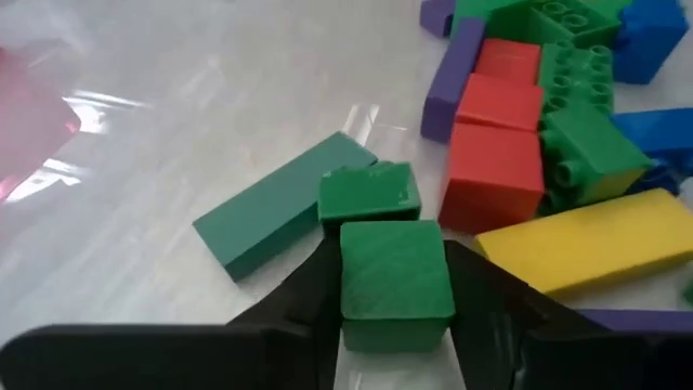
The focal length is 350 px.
(1) To reach the small green block at (x=371, y=193) starting at the red block at (x=492, y=180), which would be the wrong way to move in the image, left or right?
A. left
B. right
Solution: B
(2) From the viewpoint of someone facing the lens, which side is the red block at (x=492, y=180) on when compared to the small green block at (x=371, y=193), left or right?
A. left
B. right
Solution: A
